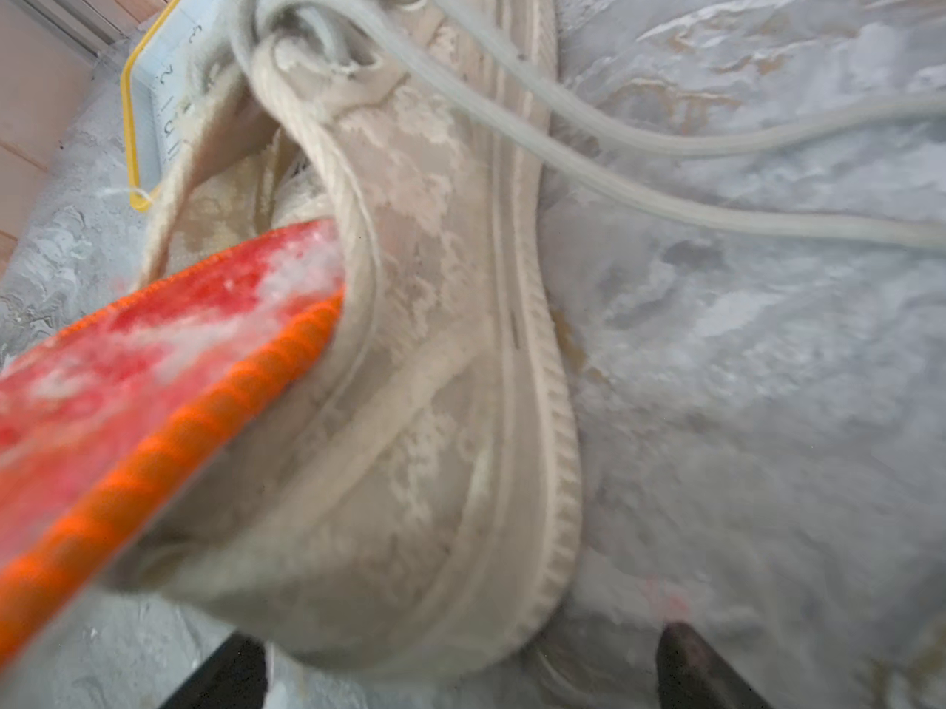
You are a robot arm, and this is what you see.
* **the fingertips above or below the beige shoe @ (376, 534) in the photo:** Below.
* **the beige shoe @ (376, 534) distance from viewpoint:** 7.8 centimeters.
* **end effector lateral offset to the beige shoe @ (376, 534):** Left 1.4 centimeters.
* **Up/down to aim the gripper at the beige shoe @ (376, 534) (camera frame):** Up.
